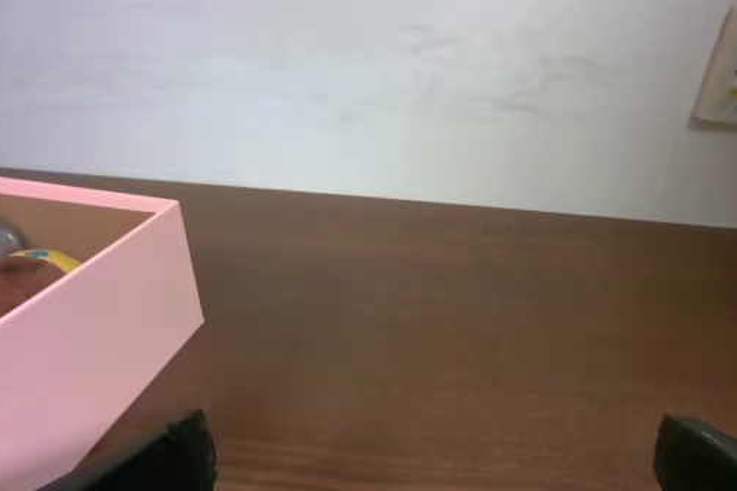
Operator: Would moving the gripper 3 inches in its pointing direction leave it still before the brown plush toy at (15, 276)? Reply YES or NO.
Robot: YES
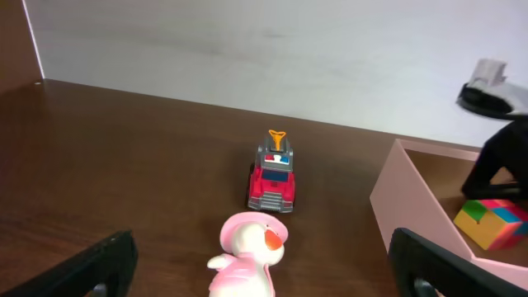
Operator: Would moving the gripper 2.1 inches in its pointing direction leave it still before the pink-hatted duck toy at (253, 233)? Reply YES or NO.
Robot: YES
